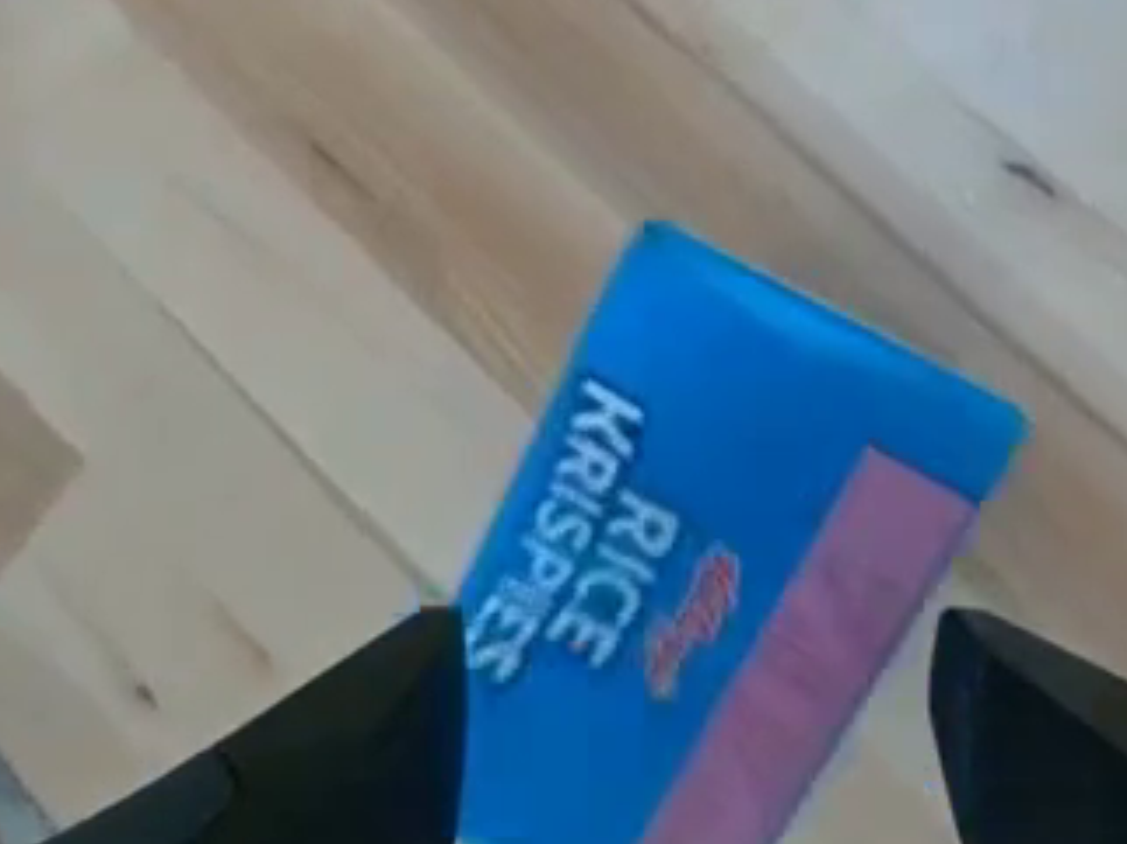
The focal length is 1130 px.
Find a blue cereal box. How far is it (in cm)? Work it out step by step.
Position in the image: (764, 464)
Opposite edges: (508, 491), (860, 702)
Span in pixels = √((860 − 508)² + (702 − 491)²) = 410 px
True span ≈ 4.2 cm
Depth = focal length × true span / span in pixels = 1130 × 4.2 / 410 = 11.6 cm
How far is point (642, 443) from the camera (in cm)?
11.5
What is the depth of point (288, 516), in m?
0.265
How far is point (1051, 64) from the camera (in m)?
0.209
